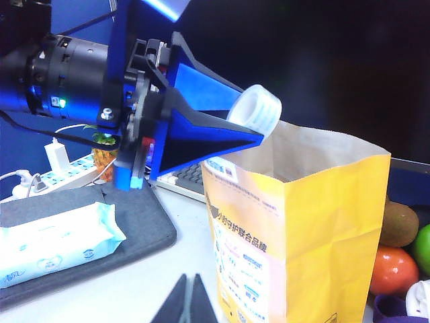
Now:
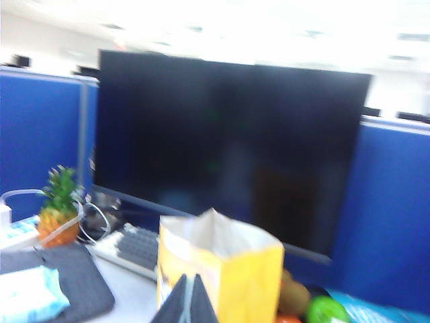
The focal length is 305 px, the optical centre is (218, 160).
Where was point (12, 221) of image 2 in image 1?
[72, 158]
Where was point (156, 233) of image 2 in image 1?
hidden
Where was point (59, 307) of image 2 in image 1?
[115, 242]
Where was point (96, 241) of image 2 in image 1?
hidden
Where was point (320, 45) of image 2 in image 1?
out of view
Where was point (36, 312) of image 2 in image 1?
[92, 249]
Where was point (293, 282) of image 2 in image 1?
[392, 203]
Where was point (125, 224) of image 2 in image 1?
hidden
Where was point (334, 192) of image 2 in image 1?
out of view
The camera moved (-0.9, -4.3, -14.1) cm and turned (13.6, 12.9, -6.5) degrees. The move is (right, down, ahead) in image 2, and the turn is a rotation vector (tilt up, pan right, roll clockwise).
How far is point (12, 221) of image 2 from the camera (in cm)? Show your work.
Same point in image 1: (72, 158)
Lens distortion: small
Corrected for the turn = (72, 158) rotated by (-13.6, -12.9, 6.5) degrees = (-32, 213)
Parallax in x = -32 - 12 = -44 px
Pixels from centre = -32 - 218 = -250 px
Depth = (focal length * move right - pixels from centre * move ahead) / parallax = (305 * (-0.9) - (-250) * (-14.1)) / (-44) = (-274.5 - 3525) / (-44) = -3799.5 / (-44) = 86.4 cm
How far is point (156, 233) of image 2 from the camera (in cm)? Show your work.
Same point in image 1: hidden, so can't triangulate
Depth ≈ 87.3 cm
